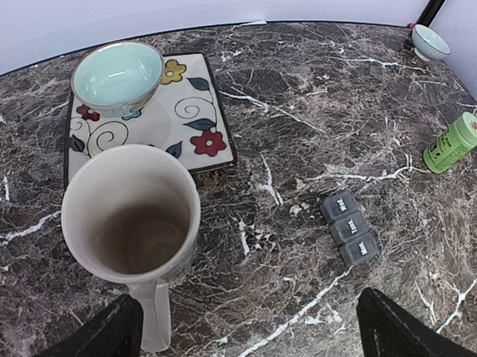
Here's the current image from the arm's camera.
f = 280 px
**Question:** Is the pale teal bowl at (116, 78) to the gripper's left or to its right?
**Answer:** For alignment with the pale teal bowl at (116, 78), the direction of travel is left.

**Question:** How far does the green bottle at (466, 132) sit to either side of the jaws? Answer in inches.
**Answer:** To line the gripper up with the green bottle at (466, 132), it needs to move 12.2 in to the right.

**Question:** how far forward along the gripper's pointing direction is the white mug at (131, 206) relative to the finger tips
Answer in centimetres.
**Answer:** The forward distance from the fingertips along the gripper's axis to the white mug at (131, 206) is 13.7 cm.

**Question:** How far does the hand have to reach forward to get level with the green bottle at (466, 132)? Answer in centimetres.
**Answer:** Only counting the approach direction, the green bottle at (466, 132) is forward of the fingertip plane by 23.7 cm.

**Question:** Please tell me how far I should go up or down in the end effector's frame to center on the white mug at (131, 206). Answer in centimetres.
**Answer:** In gripper coordinates, the vertical correction needed to align with the white mug at (131, 206) is 4.5 cm down.

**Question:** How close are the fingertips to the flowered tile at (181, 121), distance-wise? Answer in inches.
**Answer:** The straight-line distance between the gripper tips and the flowered tile at (181, 121) is 11.6 in.

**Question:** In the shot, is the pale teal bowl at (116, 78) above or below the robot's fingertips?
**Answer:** In the shot, the pale teal bowl at (116, 78) is above the robot's fingertips.

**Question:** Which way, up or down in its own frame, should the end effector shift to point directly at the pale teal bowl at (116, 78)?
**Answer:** In the tool frame, the vertical direction toward the pale teal bowl at (116, 78) is up.

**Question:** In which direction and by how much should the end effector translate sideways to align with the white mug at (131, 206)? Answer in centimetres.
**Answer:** In the left-right direction, the white mug at (131, 206) is displaced from the claw by 10.5 cm to the left.

